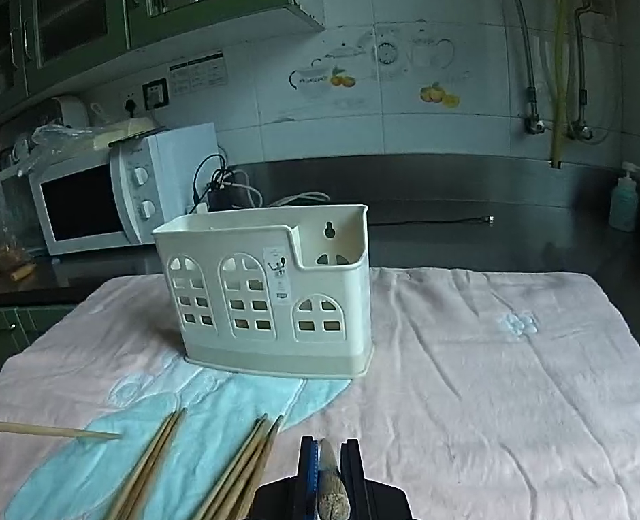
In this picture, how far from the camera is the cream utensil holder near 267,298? Approx. 35.4 cm
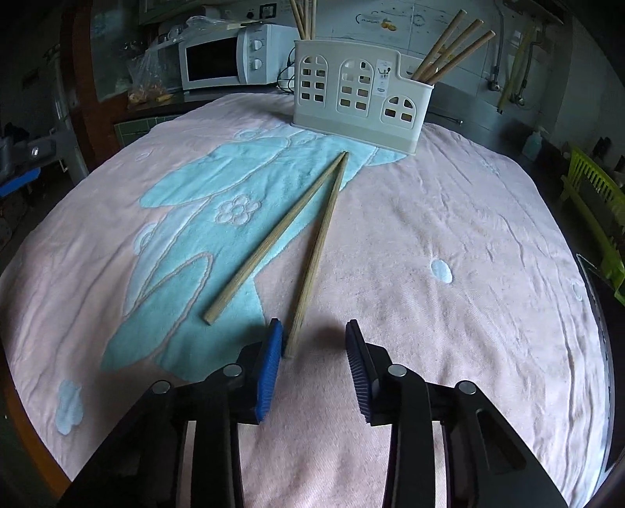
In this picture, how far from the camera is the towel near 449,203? Approx. 21.8 cm
